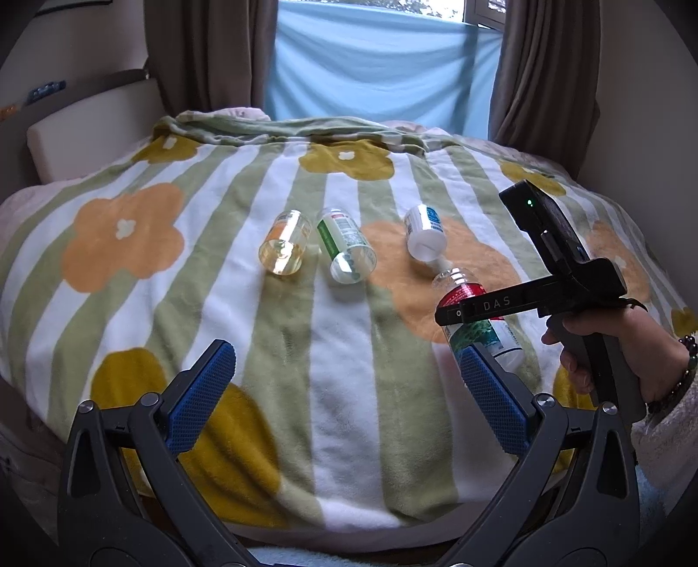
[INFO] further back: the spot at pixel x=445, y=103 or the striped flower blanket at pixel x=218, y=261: The spot at pixel x=445, y=103
